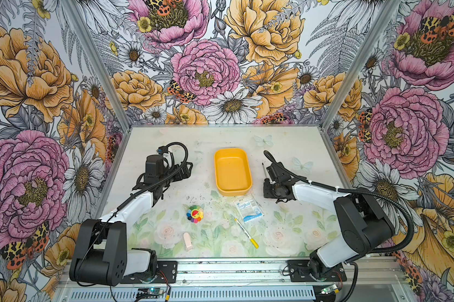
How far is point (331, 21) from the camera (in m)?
0.846
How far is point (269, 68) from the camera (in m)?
1.001
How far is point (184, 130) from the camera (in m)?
1.238
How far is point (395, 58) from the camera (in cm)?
78.4
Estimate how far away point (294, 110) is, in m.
1.212
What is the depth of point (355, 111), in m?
1.014
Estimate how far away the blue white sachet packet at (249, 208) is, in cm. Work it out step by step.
Endpoints: (244, 198), (254, 219)
True size ≈ 9.8 cm
Size in the image = √((254 - 244)² + (219 - 198)²) = 23 px
Focal length ≈ 210 px
Depth = focal length · true size / size in the image = 210 · 9.8 / 23 = 89.5 cm
